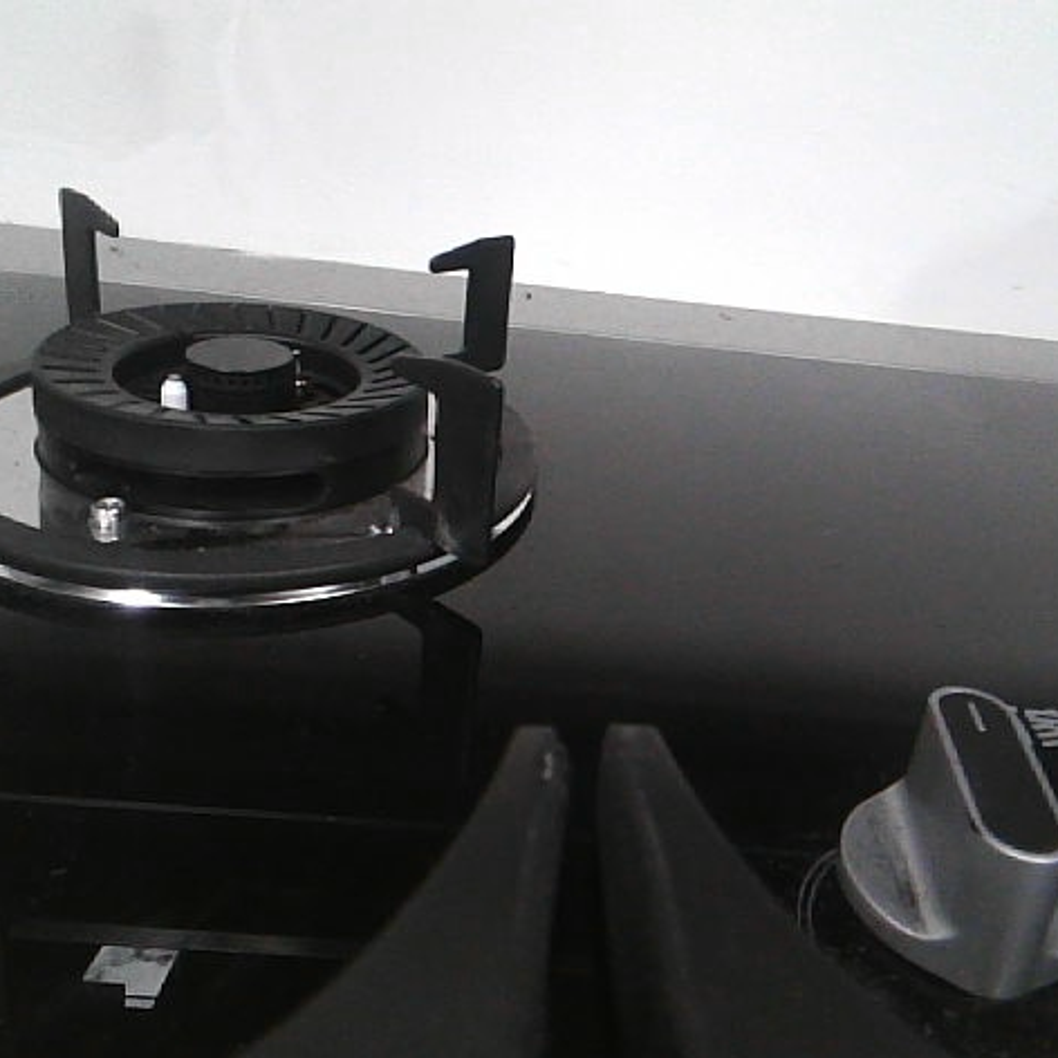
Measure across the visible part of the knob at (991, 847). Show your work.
True span ≈ 3.9 cm
Endpoints: (912, 965), (1043, 772)
Span in pixels = √((1043 - 912)² + (965 - 772)²) = 233 px
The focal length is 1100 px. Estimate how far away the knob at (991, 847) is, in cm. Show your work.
Distance from the camera = focal length × true span / span in pixels = 1100 × 3.9 / 233 = 18.4 cm
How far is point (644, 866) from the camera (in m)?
0.086
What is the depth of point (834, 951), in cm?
18.8
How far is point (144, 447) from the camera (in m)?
0.276
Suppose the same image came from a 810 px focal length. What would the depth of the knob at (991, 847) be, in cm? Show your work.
Distance from the camera = focal length × true span / span in pixels = 810 × 3.9 / 233 = 13.6 cm
